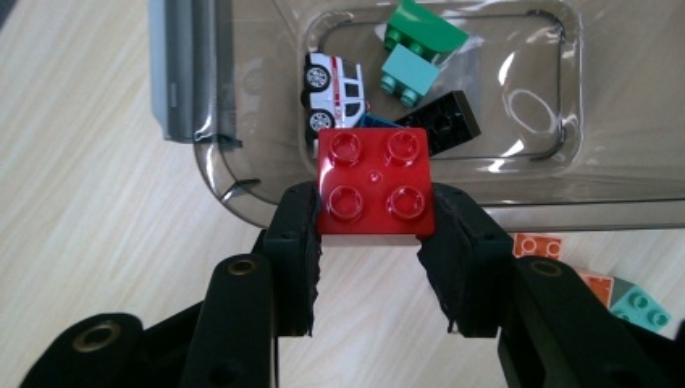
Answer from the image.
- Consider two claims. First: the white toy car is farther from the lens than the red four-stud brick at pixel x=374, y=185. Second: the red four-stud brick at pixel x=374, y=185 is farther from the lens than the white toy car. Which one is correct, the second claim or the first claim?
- the first claim
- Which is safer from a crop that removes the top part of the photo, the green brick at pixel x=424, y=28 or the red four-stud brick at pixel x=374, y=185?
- the red four-stud brick
